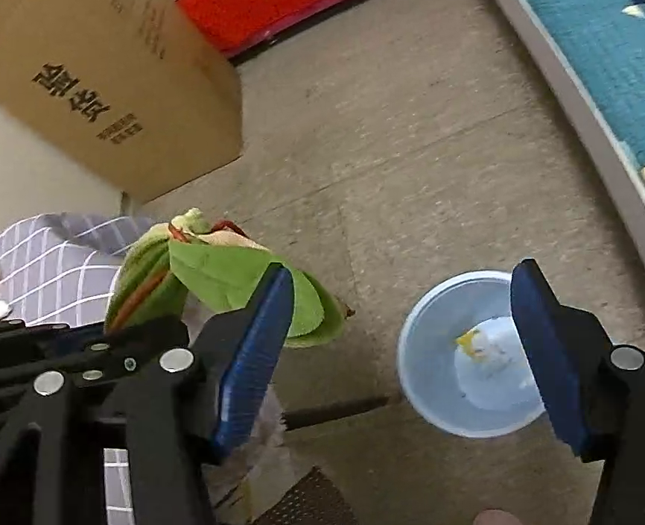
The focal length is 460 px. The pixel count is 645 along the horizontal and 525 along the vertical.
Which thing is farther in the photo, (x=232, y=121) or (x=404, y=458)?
(x=232, y=121)

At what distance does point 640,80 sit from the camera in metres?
0.440

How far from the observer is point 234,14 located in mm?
1233

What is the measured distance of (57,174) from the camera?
1181mm

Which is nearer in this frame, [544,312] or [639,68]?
[544,312]

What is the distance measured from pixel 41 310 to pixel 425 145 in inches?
35.91

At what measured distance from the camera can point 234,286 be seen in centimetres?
16.8

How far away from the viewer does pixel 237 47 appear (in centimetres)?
135.3

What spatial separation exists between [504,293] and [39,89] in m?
1.153

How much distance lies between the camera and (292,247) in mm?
1145

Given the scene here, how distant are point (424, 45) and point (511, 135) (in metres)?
0.399

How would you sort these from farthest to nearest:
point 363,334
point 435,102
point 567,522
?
point 435,102
point 363,334
point 567,522

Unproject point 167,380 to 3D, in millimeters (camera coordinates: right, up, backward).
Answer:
(-29, -23, -82)

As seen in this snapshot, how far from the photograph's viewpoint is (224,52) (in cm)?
136.0

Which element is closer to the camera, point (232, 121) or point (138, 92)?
point (138, 92)

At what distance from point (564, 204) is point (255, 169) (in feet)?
2.722

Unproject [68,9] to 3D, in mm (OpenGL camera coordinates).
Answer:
(-583, 493, -779)

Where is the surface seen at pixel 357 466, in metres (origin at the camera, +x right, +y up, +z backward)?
(0.055, -0.438, -0.910)

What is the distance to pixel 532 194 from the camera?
896mm

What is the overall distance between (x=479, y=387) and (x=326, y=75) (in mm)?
956

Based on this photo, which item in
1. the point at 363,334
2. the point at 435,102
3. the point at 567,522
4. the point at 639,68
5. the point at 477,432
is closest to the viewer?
the point at 639,68

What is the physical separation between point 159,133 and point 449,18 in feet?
2.915

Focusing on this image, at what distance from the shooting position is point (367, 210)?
1.076m
